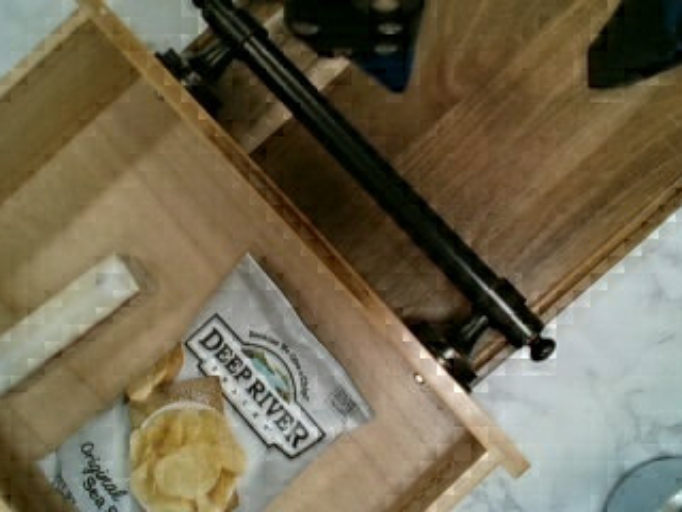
Distance from camera to the handle at (388,193): does it exceed 0.2 m? Write 1 for yes and 0 for no.
Answer: 1
Depth estimate for the chips bag at (229,406), please. (Unit: metres)
Answer: 0.40
What's the z-distance of the drawer at (122,214) from the camera, in metres?
Answer: 0.46
Estimate how far from the lens the small pale block at (58,331) is. (Unit: metres)
Answer: 0.42
How far does the dark tray at (548,161) lie from the point of view of this shot, in metres?
Answer: 0.44
From the chips bag at (229,406), how far is the drawer at (122,214), in metres?
Answer: 0.16
